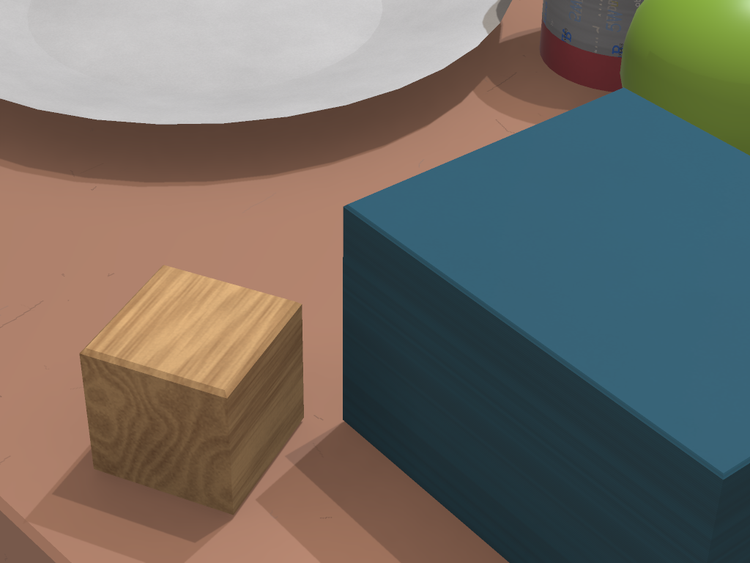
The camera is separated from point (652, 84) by 0.514 m.
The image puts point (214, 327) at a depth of 0.406 m.
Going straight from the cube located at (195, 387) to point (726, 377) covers 0.130 m.
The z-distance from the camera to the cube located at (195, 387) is 0.388 m.
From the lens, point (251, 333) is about 0.404 m away.
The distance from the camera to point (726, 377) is 0.344 m.
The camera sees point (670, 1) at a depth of 0.513 m.
